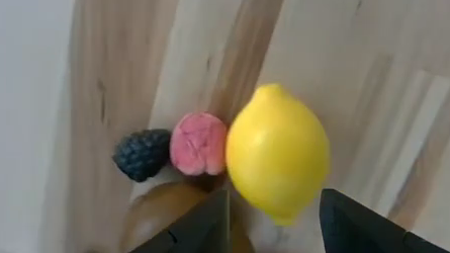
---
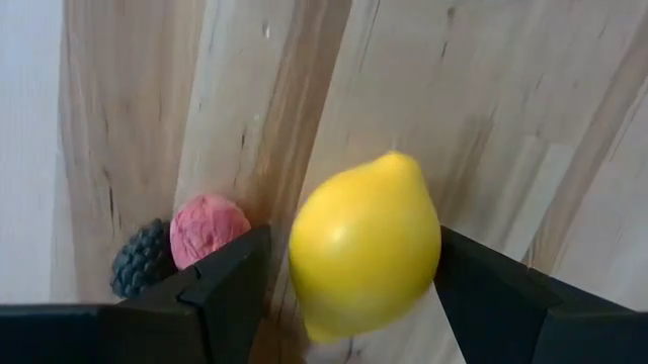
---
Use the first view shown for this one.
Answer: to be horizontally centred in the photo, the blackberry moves right.
